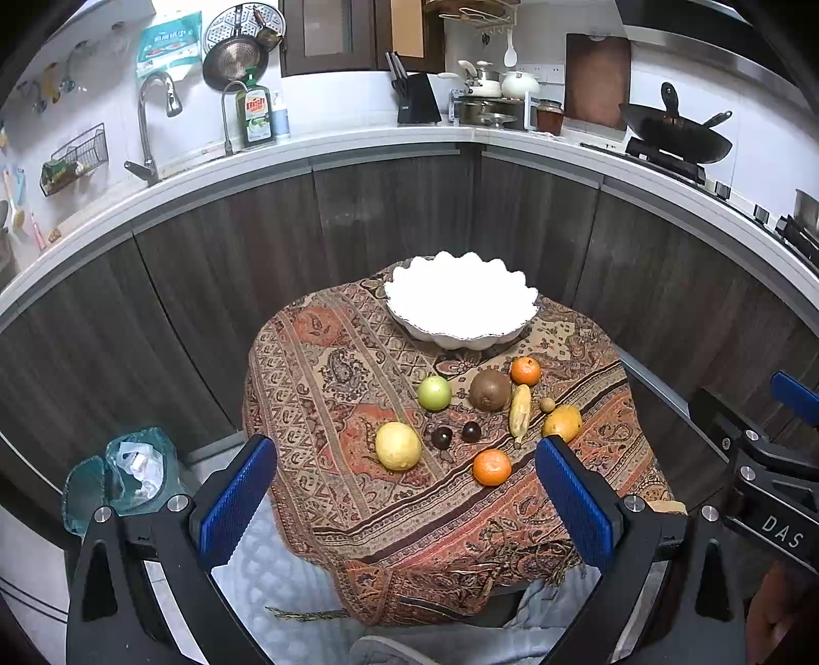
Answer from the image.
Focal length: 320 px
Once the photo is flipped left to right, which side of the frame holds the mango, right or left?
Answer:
Left.
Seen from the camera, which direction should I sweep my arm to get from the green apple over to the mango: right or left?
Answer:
Right.
